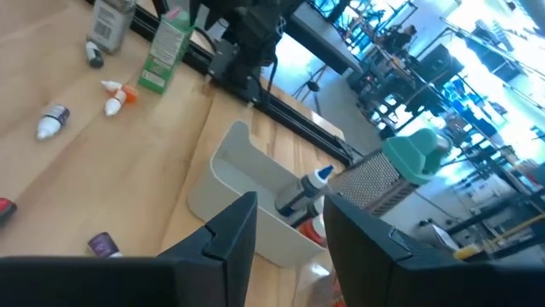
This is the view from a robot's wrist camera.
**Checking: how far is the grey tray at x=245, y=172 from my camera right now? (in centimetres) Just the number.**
46.1

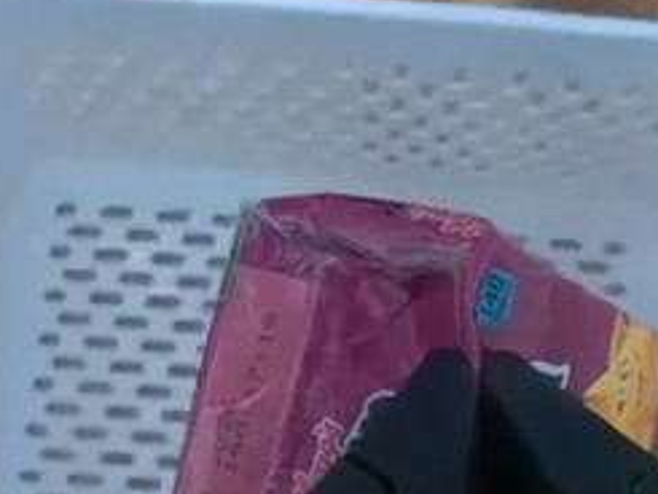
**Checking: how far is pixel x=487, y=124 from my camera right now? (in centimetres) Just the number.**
18.1

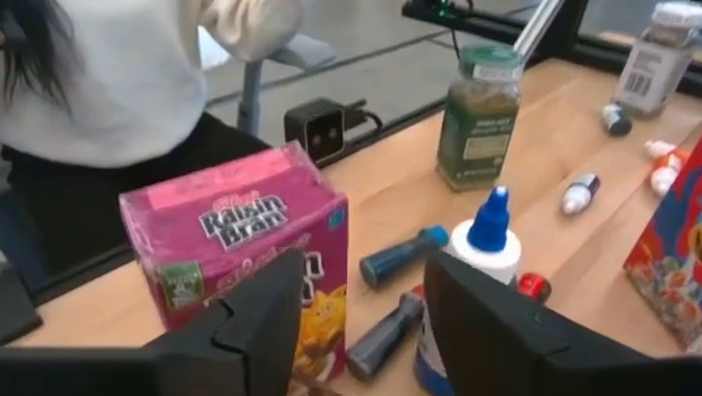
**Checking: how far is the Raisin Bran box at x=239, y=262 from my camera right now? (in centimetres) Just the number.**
13.6

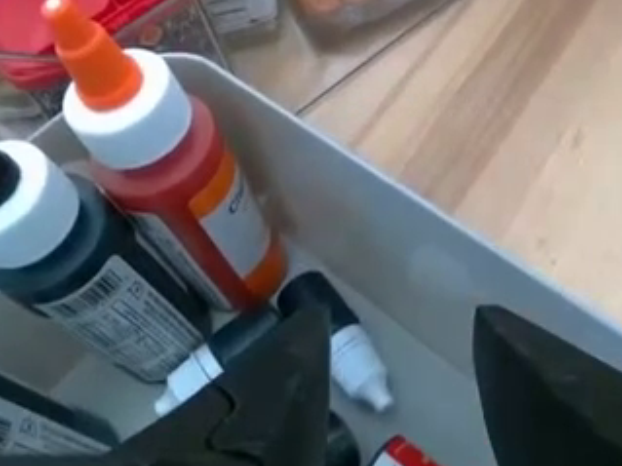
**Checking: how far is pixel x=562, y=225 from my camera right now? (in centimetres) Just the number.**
21.6

